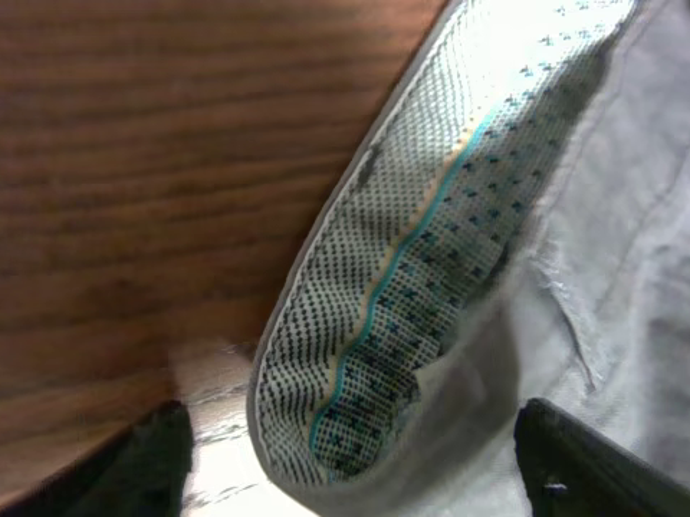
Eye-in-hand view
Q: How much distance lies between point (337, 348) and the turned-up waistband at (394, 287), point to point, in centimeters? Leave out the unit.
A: 2.1
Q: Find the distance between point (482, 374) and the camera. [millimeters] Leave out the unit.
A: 127
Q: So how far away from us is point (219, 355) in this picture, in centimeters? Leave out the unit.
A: 10.6
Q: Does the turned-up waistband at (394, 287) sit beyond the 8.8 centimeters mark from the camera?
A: Yes.
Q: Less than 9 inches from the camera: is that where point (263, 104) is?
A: Yes.
